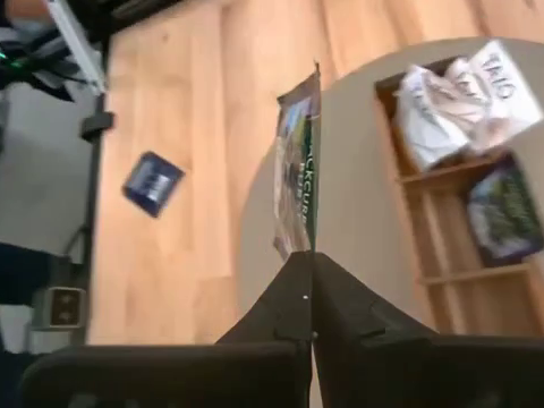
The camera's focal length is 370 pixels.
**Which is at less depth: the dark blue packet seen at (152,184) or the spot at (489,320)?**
The spot at (489,320).

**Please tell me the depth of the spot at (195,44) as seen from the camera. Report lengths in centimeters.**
50.1 centimeters.

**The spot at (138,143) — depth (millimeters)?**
486 millimeters.

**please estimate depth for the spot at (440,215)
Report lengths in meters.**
0.300 meters.

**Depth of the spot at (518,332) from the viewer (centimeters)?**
25.8 centimeters.

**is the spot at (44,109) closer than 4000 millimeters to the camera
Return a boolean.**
True

